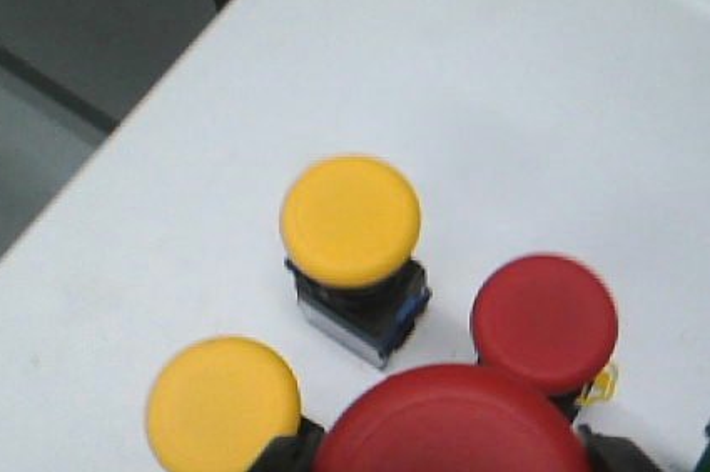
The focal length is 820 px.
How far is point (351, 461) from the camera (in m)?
0.11
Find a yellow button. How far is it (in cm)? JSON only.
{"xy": [226, 397], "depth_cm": 20.5}
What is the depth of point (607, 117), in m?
0.32
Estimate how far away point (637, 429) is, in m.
0.28
